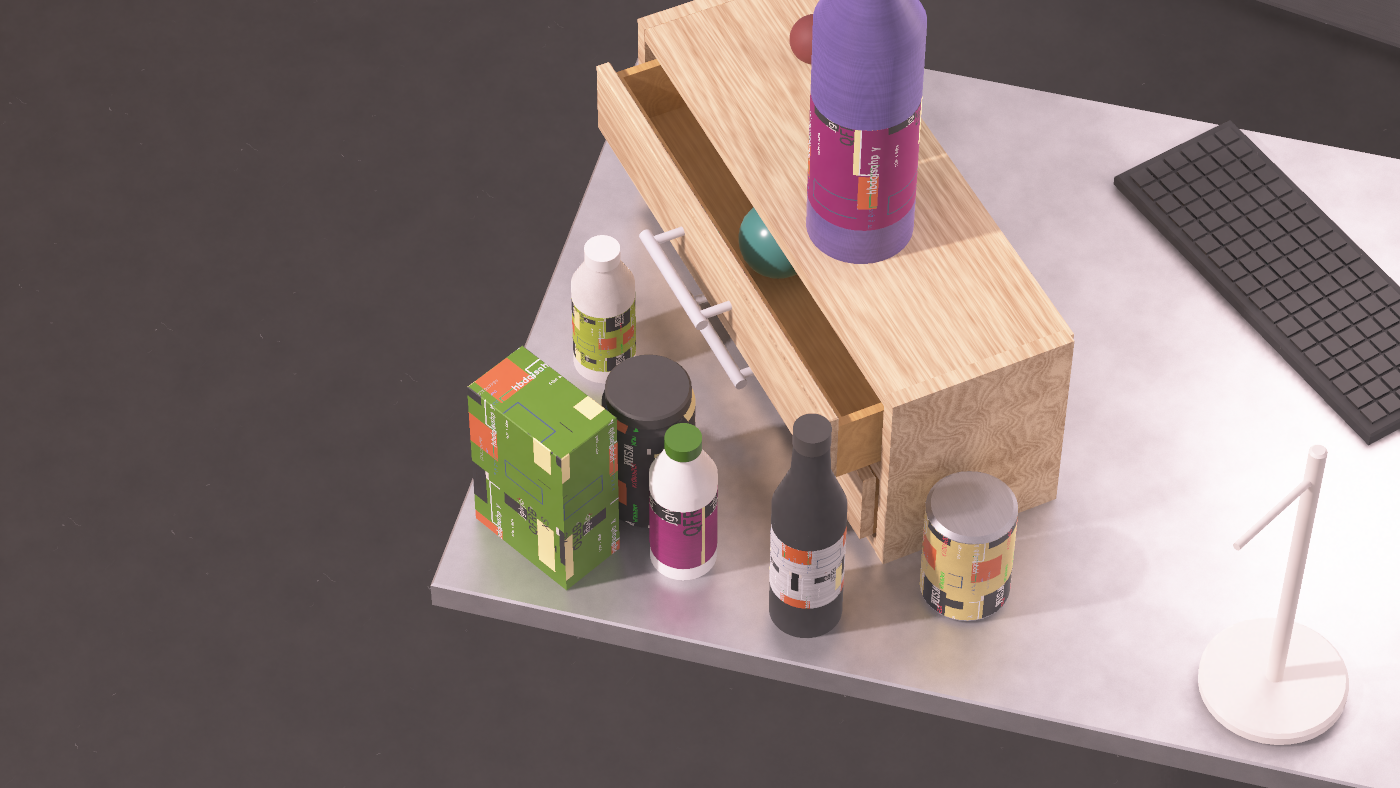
Distance of the keyboard at 1280,269 relative to the bottle at 808,536? A rough figure will do.
2 ft

What distance is the keyboard at 1280,269 from the camera at? A rough figure will do.
11 ft

Give the depth of the bottle at 808,536 relative to the camera. A rough figure will do.
10 ft

Which is more close to camera, point 959,547 or point 241,599?
point 959,547

